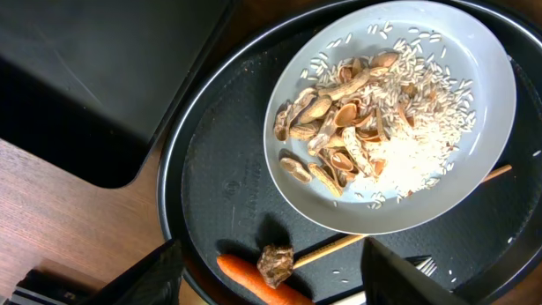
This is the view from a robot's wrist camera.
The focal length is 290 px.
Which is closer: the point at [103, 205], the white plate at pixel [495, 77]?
white plate at pixel [495, 77]
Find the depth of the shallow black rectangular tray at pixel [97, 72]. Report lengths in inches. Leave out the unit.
8.6
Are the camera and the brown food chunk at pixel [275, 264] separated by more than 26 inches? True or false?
False.
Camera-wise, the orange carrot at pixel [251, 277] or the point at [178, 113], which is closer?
point at [178, 113]
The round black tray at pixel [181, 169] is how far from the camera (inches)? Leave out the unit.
9.7
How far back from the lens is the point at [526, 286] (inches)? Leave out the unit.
12.4
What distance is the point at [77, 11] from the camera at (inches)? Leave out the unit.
7.9
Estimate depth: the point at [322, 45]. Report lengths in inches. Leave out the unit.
7.9
